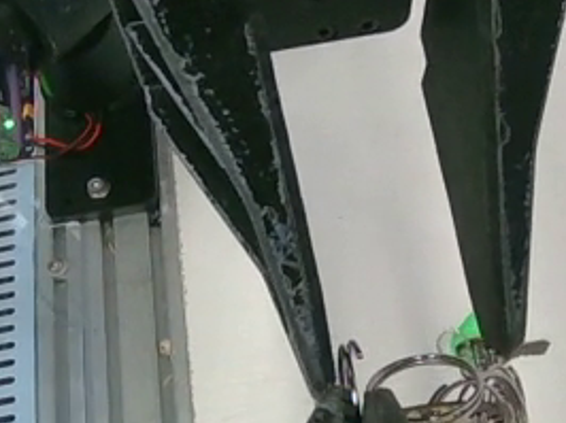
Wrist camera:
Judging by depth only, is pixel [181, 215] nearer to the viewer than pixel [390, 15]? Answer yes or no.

No.

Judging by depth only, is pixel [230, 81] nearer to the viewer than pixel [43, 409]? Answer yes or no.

Yes.

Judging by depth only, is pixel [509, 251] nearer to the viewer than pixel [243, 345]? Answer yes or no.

Yes.

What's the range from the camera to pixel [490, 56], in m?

Relative to the camera, pixel [490, 56] sits at a depth of 0.133 meters.

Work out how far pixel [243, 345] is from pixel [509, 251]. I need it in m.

The distance separating pixel [243, 345] and pixel [509, 251] is roughly 0.341 meters.

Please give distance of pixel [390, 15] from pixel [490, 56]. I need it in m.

The vector from pixel [390, 15] to pixel [490, 56] has a length of 0.055 meters.

